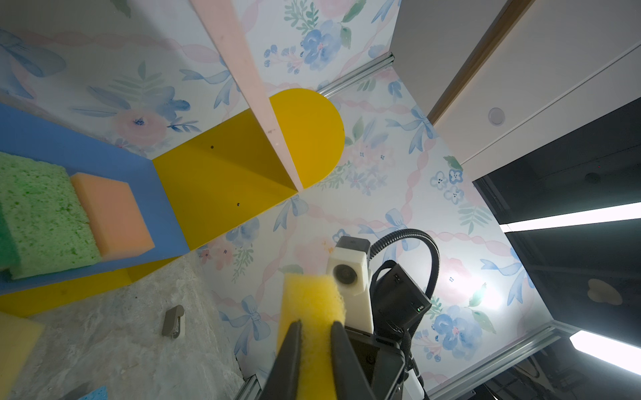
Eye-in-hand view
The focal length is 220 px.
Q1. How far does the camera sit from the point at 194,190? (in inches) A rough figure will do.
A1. 18

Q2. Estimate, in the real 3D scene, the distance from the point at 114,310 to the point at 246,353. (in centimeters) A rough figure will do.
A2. 47

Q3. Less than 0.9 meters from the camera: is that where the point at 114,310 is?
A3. Yep

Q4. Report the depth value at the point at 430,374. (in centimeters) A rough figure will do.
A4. 71

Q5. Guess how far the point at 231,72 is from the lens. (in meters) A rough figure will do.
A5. 0.10

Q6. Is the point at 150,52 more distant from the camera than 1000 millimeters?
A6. Nope

